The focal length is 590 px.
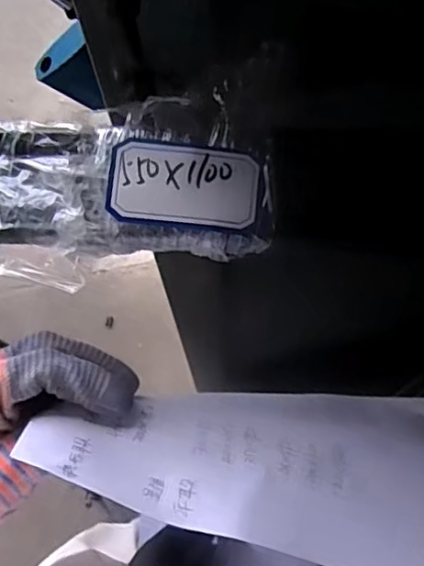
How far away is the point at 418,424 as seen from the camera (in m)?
0.33

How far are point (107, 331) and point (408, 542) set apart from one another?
1.15 metres

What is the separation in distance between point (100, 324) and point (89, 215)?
44.94 inches

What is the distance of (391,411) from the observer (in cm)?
33.6

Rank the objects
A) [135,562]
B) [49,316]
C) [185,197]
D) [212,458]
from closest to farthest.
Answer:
[185,197]
[212,458]
[135,562]
[49,316]

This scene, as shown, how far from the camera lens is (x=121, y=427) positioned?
0.938 ft

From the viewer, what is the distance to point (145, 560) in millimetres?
360

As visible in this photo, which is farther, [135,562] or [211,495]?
[135,562]

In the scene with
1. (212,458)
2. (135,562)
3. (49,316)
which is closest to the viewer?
(212,458)

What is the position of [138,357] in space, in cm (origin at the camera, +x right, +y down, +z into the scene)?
(-16.9, 17.0, 136.3)

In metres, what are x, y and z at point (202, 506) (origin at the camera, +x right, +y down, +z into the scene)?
(-0.004, 0.099, 0.262)

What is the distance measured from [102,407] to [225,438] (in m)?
0.06

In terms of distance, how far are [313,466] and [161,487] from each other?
2.94 inches

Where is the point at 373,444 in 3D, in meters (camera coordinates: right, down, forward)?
(0.084, 0.083, 0.305)

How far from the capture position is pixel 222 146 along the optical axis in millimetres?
259

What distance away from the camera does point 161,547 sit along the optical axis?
1.193 feet

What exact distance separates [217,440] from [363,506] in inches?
2.95

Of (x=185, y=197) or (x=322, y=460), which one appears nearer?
(x=185, y=197)

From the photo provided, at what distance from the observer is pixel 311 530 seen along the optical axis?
0.26m

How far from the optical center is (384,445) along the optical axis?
0.31 meters

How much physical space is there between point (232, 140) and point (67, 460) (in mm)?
158

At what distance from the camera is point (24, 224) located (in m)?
0.25

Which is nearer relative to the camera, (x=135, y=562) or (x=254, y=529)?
(x=254, y=529)
